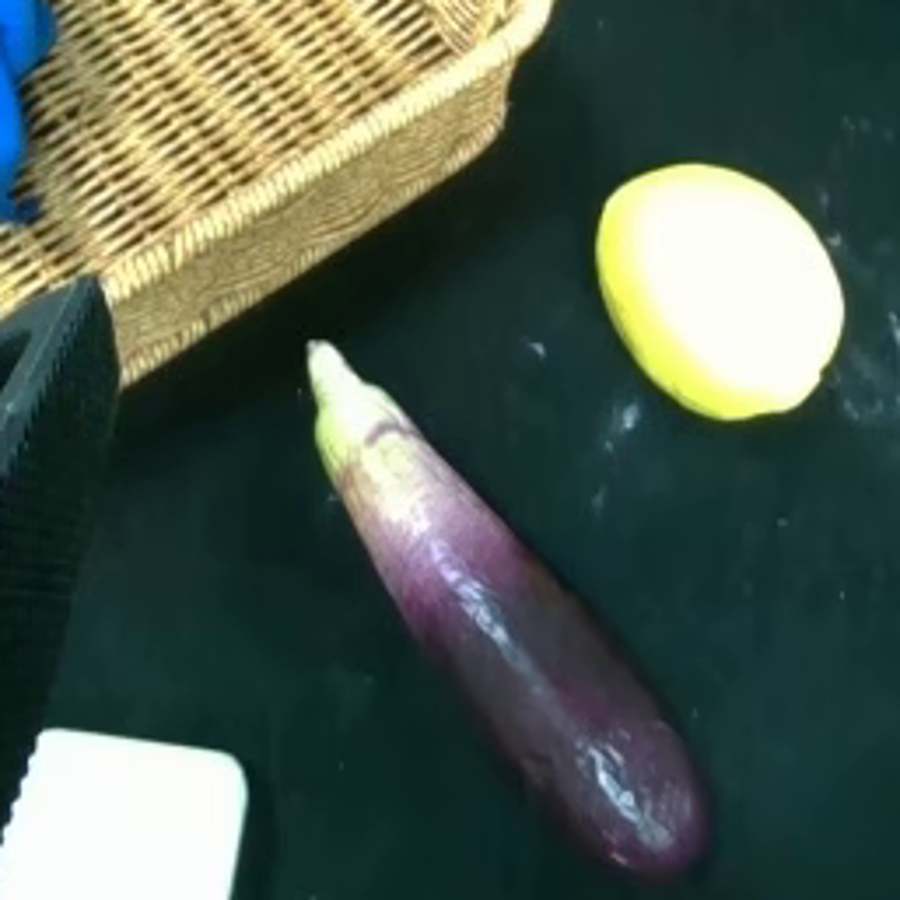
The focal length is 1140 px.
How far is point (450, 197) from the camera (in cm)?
37.5
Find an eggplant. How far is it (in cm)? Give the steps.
Position in the image: (506, 632)
Edge pixels: (312, 383), (689, 866)
Size in the image = √((689 - 312)² + (866 - 383)²) = 613 px
Actual size ≈ 16.4 cm
Depth = focal length · actual size / size in the image = 1140 · 16.4 / 613 = 30.5 cm
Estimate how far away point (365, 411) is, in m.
0.324
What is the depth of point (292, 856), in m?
0.302
